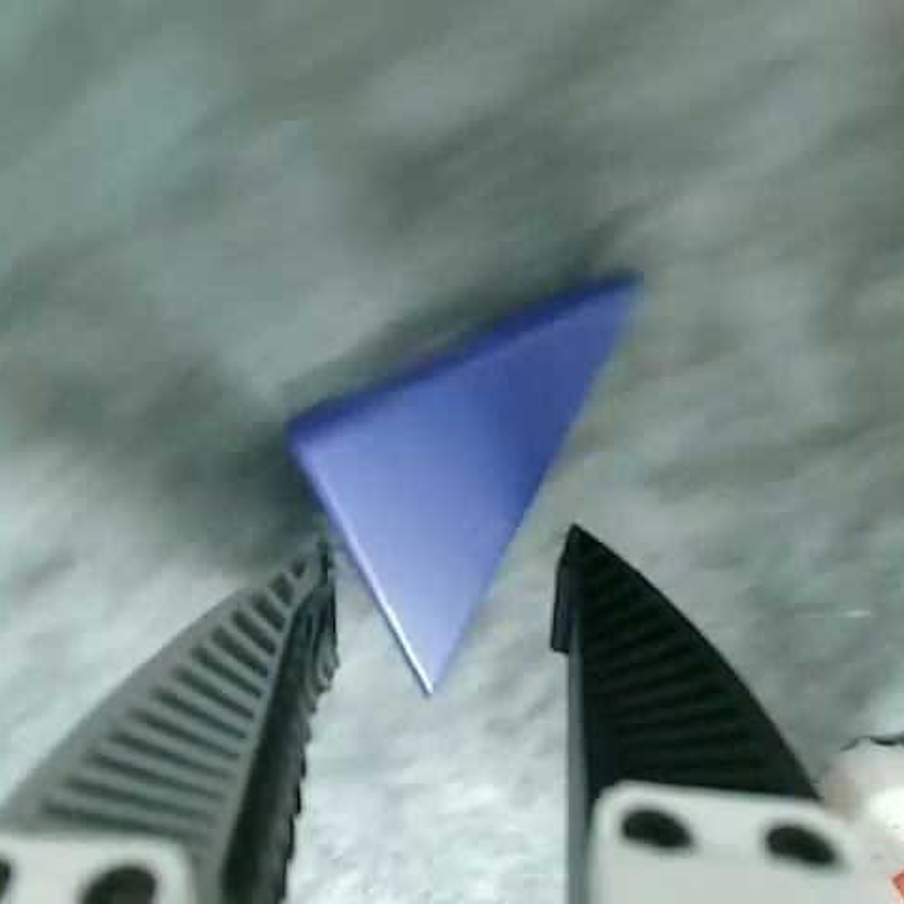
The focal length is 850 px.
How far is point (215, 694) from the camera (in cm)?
9.5
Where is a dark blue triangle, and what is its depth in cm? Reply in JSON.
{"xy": [426, 466], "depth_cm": 11.4}
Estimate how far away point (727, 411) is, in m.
0.14
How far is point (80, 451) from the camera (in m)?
0.12
